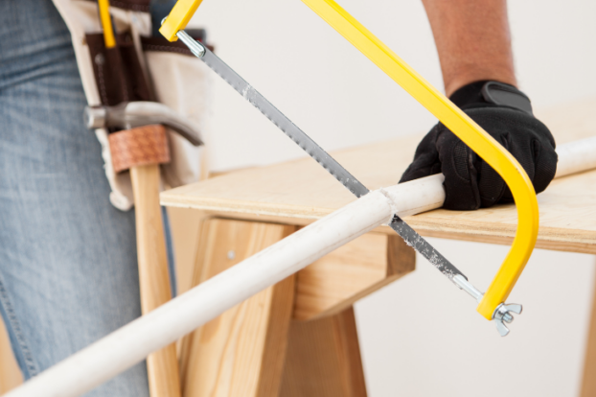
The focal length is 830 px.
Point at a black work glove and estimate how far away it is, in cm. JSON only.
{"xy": [469, 165], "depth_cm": 61.9}
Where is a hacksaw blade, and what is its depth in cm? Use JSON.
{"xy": [313, 151], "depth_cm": 66.1}
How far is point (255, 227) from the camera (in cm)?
80.9
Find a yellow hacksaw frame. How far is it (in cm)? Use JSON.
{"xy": [418, 94], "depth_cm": 57.2}
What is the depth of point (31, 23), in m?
0.833
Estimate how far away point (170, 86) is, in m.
0.917
